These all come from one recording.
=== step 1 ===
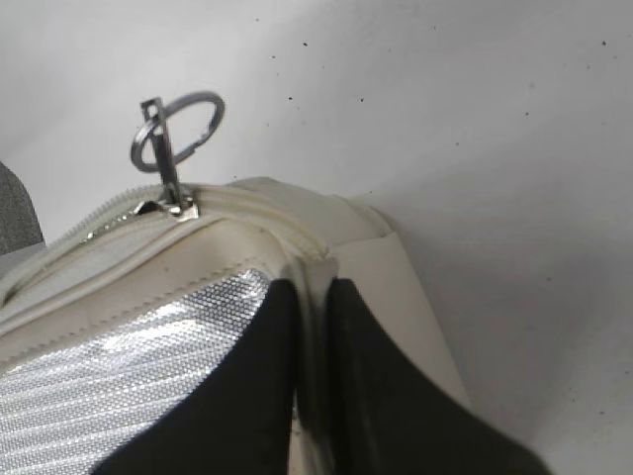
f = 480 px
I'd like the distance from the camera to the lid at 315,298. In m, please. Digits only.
0.109
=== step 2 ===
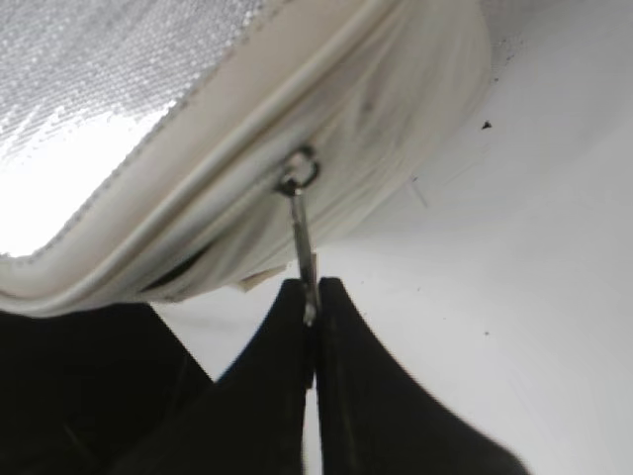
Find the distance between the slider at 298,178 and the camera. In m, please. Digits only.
0.106
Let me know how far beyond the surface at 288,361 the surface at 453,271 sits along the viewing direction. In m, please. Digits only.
0.124
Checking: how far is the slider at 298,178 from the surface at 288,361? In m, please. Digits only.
0.041
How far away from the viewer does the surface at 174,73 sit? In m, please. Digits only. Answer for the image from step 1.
0.277
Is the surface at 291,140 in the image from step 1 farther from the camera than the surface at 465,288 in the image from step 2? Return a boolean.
True
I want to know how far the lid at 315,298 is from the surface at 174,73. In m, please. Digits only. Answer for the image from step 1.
0.212
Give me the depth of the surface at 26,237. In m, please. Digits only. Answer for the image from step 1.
0.320
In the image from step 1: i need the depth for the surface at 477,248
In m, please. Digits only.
0.218
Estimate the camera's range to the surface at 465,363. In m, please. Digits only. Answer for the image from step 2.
0.208
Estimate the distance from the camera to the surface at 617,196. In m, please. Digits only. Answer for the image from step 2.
0.182
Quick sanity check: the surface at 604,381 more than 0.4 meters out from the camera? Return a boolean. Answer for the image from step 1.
False
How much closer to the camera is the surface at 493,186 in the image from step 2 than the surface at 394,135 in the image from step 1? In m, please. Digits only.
0.032
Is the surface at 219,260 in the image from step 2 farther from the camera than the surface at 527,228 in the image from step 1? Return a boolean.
False
